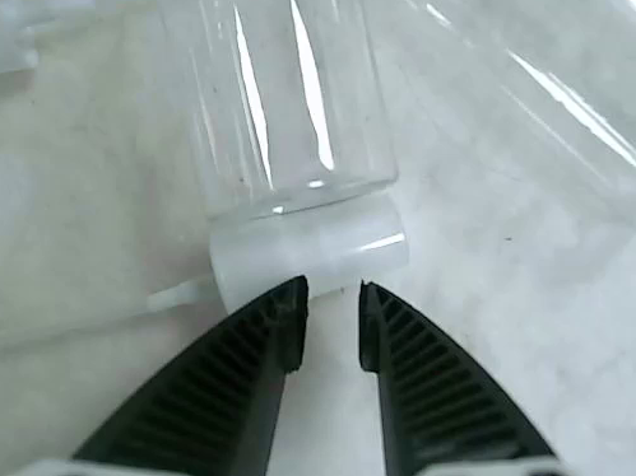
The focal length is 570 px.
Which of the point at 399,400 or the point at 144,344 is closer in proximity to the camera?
the point at 399,400

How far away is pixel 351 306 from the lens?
16.2 centimetres

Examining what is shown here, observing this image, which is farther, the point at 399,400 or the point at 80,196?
the point at 80,196

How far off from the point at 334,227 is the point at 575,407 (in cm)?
8.8

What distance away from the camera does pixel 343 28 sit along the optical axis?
16.1cm

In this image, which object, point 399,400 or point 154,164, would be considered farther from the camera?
point 154,164

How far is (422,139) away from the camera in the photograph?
0.166 meters

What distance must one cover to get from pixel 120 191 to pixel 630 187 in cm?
14.7

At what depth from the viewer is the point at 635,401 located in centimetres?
16.3

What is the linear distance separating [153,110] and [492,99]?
97mm

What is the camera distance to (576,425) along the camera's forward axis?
0.162 meters

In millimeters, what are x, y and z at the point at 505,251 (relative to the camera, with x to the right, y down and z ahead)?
(55, 4, 165)

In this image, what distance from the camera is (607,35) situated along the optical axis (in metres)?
0.171

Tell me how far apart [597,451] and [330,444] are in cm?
7.7

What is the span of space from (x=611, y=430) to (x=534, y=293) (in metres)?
0.045

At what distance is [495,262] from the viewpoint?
16.5 cm

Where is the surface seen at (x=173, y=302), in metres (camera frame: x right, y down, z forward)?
(-0.038, 0.017, 0.155)

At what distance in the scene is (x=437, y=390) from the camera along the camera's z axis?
0.326 ft

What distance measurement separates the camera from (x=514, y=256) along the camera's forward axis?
16.5 centimetres

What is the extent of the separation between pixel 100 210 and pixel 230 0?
6.8 centimetres

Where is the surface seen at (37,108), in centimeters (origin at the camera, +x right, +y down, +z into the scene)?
(-7.5, -3.5, 16.0)
